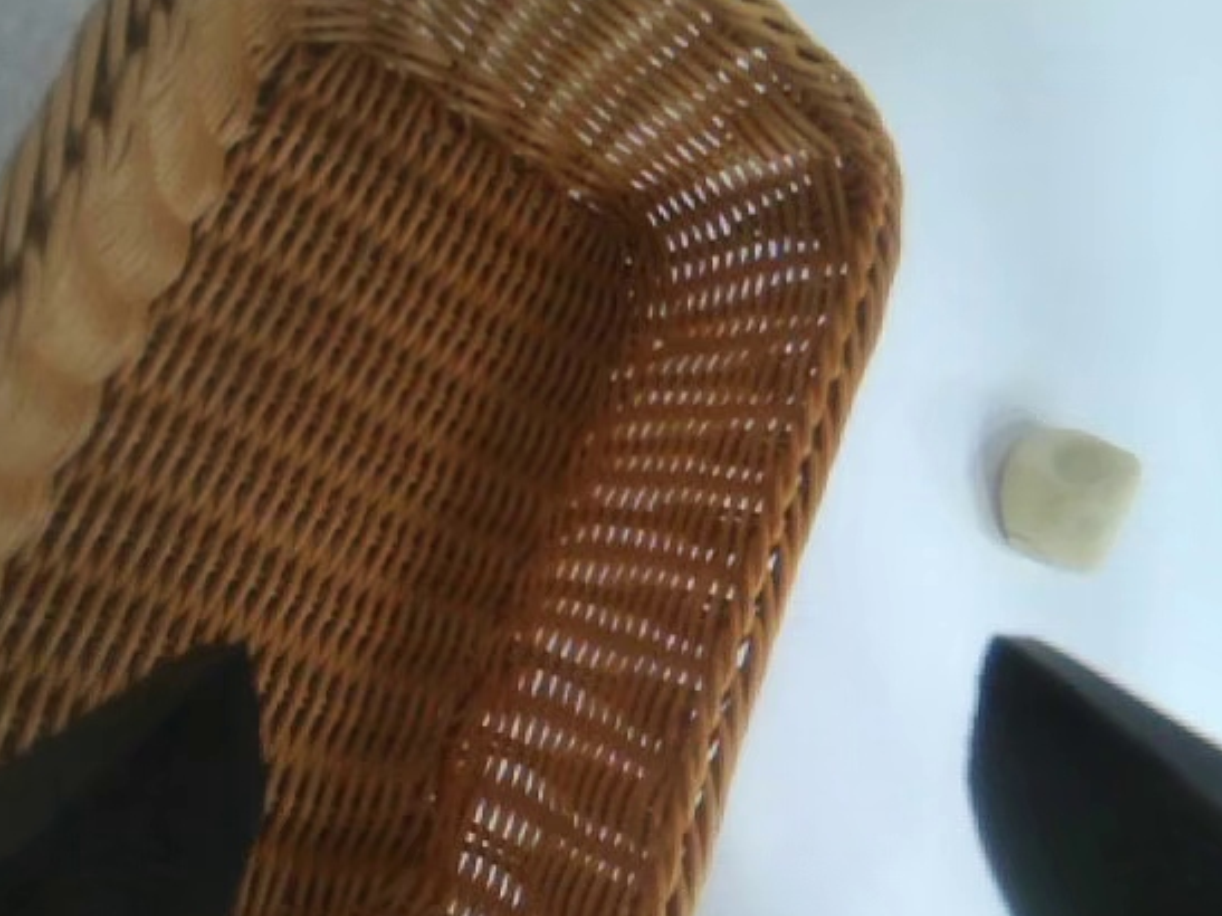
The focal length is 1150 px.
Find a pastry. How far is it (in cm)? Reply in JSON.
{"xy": [1064, 497], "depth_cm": 48.2}
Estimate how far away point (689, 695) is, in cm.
28.0
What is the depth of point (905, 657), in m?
0.455
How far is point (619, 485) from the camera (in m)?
0.331
